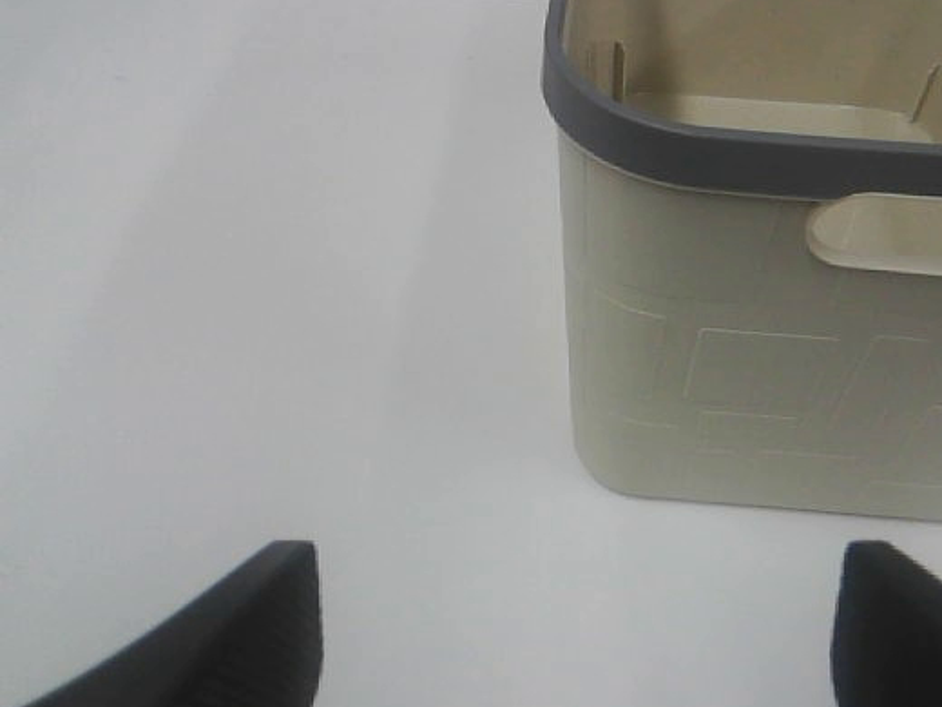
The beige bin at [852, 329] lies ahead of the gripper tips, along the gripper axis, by 177 mm.
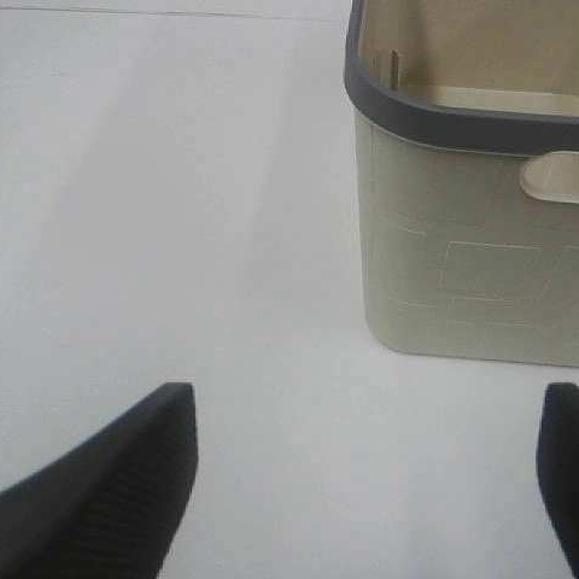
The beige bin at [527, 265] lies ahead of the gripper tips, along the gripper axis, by 189 mm.
